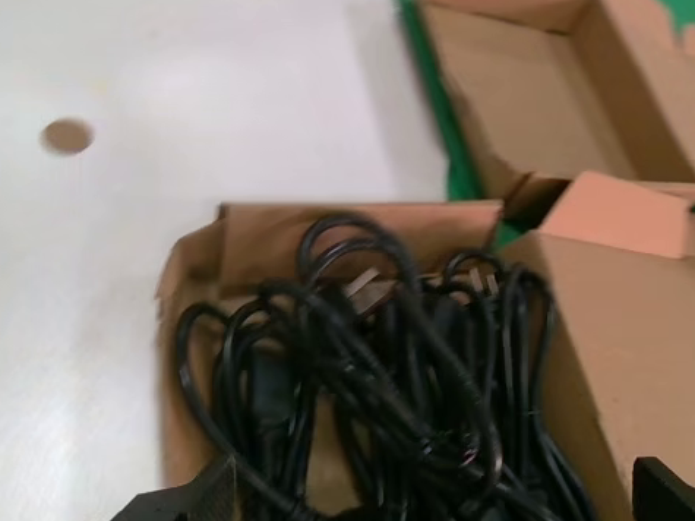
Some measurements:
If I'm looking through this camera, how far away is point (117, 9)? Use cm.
41.4
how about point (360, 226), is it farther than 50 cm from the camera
No.
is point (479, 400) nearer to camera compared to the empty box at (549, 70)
Yes.
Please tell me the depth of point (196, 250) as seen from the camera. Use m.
0.299
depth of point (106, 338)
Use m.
0.303
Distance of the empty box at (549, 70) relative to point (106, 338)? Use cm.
44.7
